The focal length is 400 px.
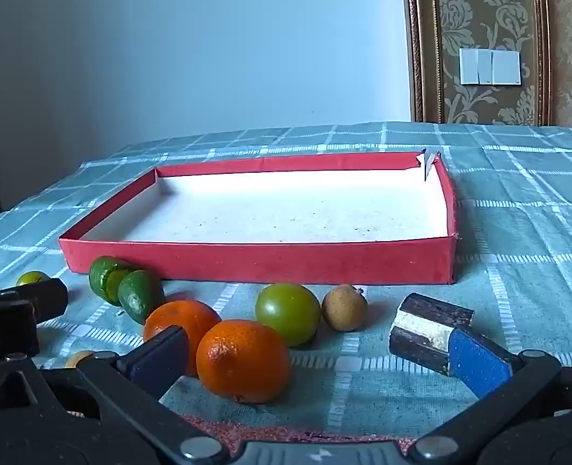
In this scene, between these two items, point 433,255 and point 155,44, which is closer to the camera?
point 433,255

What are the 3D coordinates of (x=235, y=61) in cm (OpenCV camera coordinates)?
(-12.6, -41.0, 90.3)

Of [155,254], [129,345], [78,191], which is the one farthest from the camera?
[78,191]

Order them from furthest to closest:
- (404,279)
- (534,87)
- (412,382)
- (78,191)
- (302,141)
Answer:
(534,87), (302,141), (78,191), (404,279), (412,382)

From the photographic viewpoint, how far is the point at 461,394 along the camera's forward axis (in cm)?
16.5

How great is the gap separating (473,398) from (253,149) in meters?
0.533

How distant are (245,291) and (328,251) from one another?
0.211ft

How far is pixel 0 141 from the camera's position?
3.118 ft

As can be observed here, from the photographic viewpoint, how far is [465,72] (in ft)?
2.735

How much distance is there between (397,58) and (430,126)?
342mm

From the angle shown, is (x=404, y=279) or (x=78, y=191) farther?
(x=78, y=191)

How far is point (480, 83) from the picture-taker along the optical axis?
2.768 feet

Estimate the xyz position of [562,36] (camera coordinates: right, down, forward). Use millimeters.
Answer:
(759, -555, 828)

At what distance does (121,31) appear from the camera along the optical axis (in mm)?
866

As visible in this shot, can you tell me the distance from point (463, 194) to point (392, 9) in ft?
2.275

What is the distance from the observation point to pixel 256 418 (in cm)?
17.1

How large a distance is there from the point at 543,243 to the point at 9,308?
0.336m

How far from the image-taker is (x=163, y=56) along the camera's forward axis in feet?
2.941

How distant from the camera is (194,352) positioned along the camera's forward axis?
18.7 cm

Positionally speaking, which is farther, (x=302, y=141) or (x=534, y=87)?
(x=534, y=87)

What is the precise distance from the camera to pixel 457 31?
2.613 ft

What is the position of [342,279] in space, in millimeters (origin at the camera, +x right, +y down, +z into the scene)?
(37, 30, 259)

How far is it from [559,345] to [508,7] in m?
0.941
